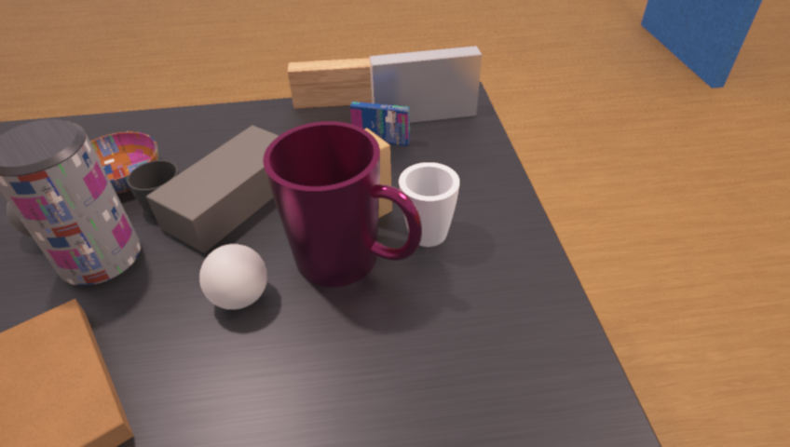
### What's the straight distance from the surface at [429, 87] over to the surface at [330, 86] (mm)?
around 118 millimetres

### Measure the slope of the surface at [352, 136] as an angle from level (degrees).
around 87°

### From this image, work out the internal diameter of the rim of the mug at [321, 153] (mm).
around 75 millimetres

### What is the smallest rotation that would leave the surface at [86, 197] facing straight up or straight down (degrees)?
around 90°

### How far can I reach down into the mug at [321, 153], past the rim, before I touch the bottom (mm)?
around 105 millimetres

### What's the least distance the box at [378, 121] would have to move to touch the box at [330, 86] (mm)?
around 65 millimetres

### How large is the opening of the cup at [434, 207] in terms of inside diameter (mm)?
around 39 millimetres

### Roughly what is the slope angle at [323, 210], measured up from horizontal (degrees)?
around 87°

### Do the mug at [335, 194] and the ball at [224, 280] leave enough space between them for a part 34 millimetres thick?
no

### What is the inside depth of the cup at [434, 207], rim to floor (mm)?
around 52 millimetres

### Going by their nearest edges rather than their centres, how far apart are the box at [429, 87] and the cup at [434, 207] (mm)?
around 153 millimetres

